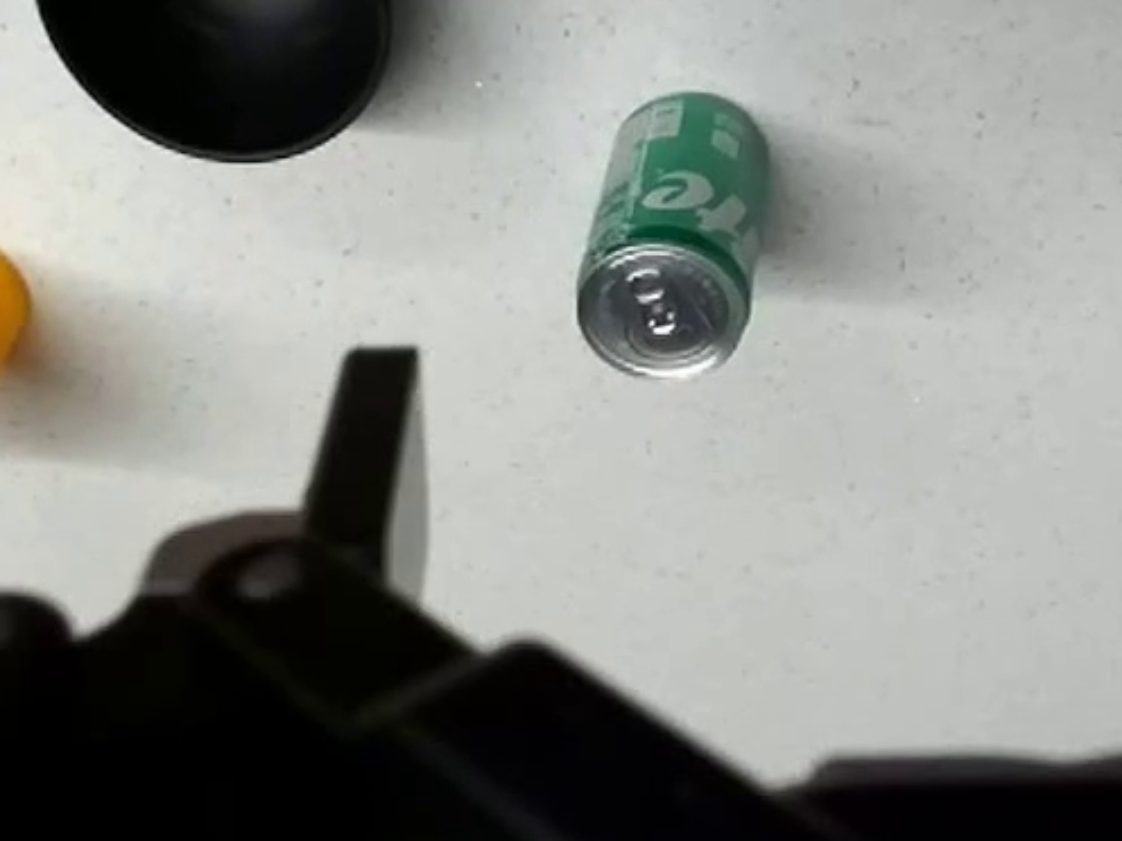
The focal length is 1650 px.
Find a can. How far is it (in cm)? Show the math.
Pixel: (688, 175)
Edge pixels: (593, 220), (758, 249)
Apparent size = √((758 − 593)² + (249 − 220)²) = 168 px
Actual size ≈ 5.4 cm
Distance from the camera = focal length × actual size / apparent size = 1650 × 5.4 / 168 = 53.0 cm
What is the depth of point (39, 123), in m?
0.65
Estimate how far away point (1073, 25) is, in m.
0.56
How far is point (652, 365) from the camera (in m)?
0.54
